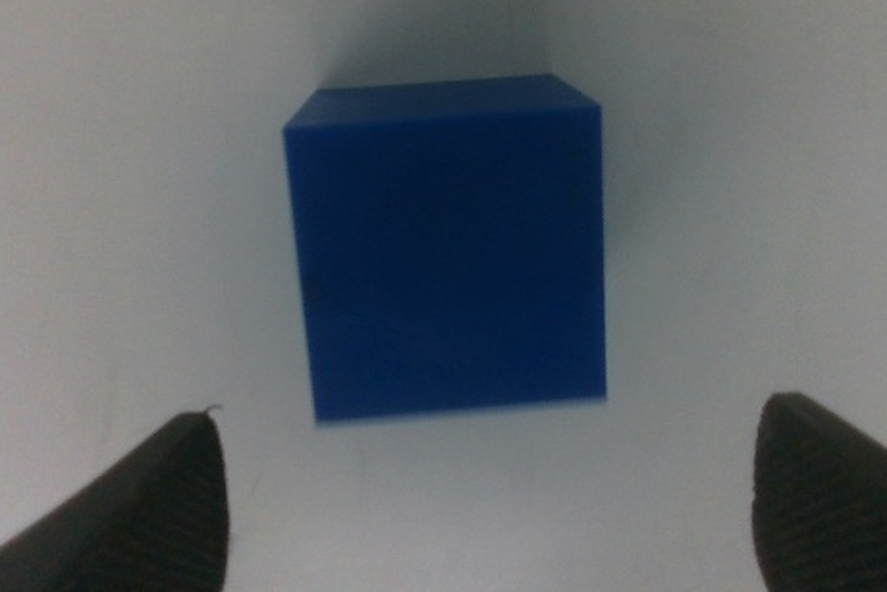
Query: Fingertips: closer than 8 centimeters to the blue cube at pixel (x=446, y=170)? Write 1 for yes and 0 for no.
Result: 1
